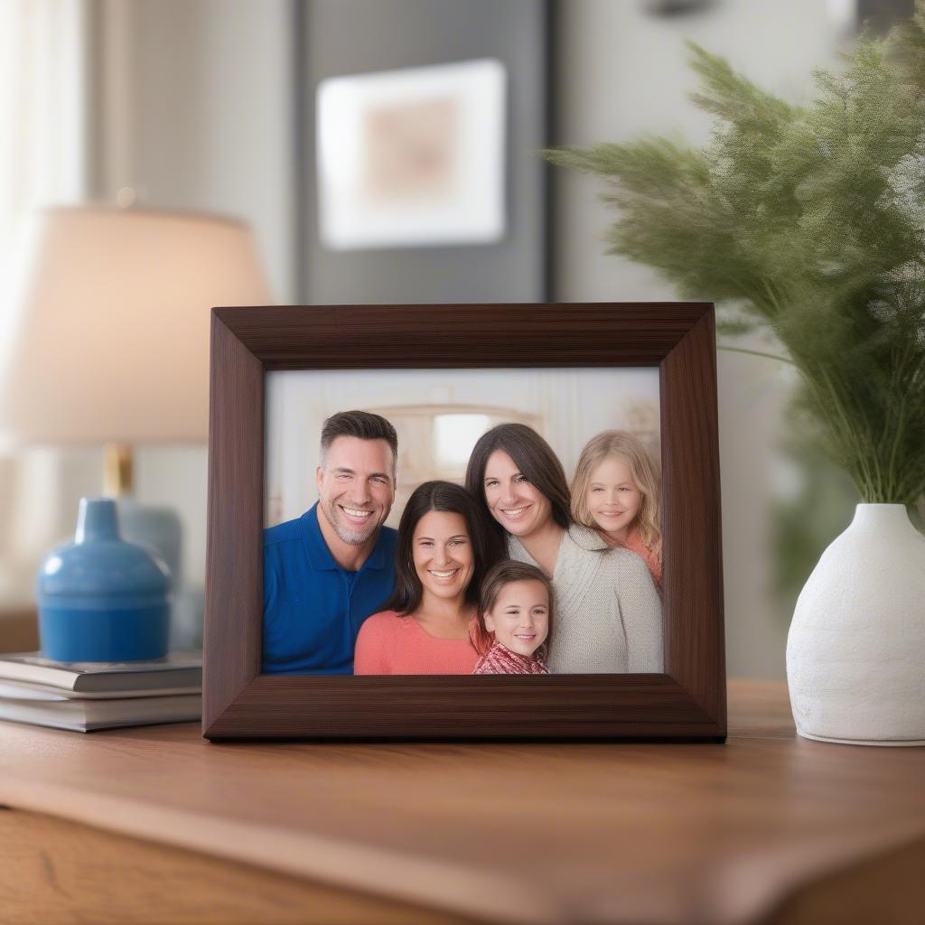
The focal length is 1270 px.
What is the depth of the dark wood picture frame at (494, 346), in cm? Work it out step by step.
Edges: (208, 519), (722, 519)
True size ≈ 33.4 cm
Size in pixels = 722 − 208 = 514 px
Depth = focal length × true size / size in pixels = 1270 × 33.4 / 514 = 82.5 cm
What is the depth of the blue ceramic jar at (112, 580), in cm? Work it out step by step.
Edges: (103, 498), (103, 663)
True size ≈ 12.7 cm
Size in pixels = 663 − 498 = 165 px
Depth = focal length × true size / size in pixels = 1270 × 12.7 / 165 = 97.8 cm
